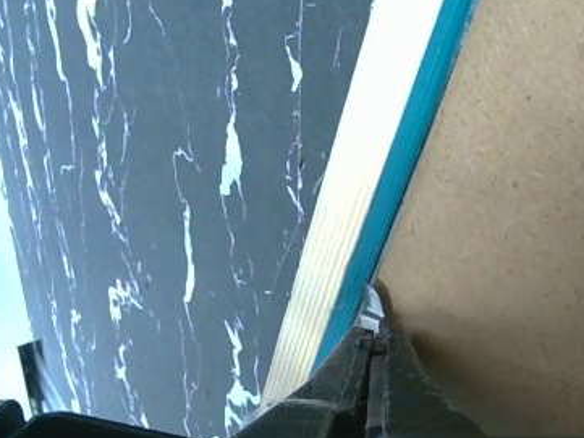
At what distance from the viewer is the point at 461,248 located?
126mm

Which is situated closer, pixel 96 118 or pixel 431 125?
pixel 431 125

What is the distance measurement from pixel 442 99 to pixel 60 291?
43.5 cm

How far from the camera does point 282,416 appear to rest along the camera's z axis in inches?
3.66

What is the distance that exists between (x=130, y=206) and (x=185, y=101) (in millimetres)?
96

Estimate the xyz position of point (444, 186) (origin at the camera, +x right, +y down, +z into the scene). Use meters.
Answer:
(0.028, -0.006, 0.127)

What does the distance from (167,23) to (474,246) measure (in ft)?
0.528

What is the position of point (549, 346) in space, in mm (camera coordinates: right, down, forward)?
(43, 21, 112)

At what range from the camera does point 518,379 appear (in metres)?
0.121

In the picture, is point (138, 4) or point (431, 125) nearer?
point (431, 125)

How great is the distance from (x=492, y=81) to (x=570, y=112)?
16mm

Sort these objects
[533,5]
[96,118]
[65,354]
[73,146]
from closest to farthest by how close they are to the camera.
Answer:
[533,5]
[96,118]
[73,146]
[65,354]

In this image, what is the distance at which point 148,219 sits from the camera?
0.312m

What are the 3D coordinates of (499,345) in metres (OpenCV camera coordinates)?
(0.038, 0.023, 0.123)

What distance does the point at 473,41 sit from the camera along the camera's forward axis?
0.365 feet

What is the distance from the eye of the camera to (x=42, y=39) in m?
0.385

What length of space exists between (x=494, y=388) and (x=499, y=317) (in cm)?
1.5

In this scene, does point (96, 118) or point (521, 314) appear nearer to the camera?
point (521, 314)

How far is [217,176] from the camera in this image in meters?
0.241

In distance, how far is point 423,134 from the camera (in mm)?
128

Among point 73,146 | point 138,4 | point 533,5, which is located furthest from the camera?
point 73,146

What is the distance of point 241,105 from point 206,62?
2.4 centimetres

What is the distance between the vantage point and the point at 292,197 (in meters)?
0.202
